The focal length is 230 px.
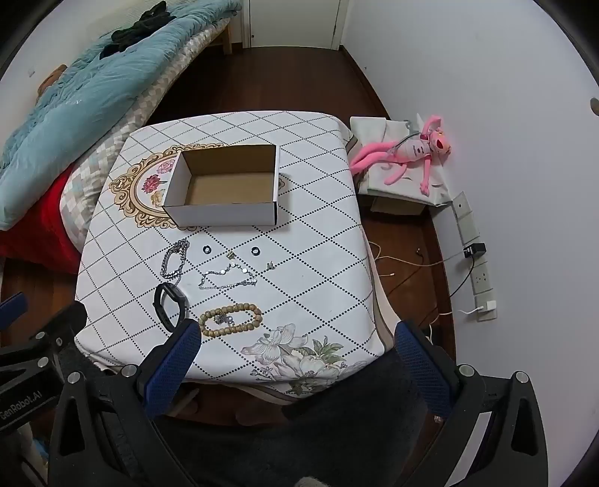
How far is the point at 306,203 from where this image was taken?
401 millimetres

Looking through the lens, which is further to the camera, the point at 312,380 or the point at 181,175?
the point at 181,175

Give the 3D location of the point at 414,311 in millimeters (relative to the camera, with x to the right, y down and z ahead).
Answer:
(451, 220, 792)

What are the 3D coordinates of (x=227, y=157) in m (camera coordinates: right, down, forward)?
(-0.126, -0.174, 0.376)

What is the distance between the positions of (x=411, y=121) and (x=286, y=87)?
883 millimetres

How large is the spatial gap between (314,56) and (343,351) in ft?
7.41

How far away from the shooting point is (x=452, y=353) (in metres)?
0.68

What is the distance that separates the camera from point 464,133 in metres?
0.56

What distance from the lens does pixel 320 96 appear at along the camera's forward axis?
48.34 inches

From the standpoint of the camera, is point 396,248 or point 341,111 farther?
point 341,111

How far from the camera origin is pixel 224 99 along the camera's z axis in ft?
3.81

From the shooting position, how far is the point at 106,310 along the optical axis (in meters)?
0.30

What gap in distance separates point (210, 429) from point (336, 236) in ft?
1.30

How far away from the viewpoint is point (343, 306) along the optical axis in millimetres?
340

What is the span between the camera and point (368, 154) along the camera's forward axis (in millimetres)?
774

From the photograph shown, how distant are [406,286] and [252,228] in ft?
2.26

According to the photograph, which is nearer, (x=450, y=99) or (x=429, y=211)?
(x=450, y=99)
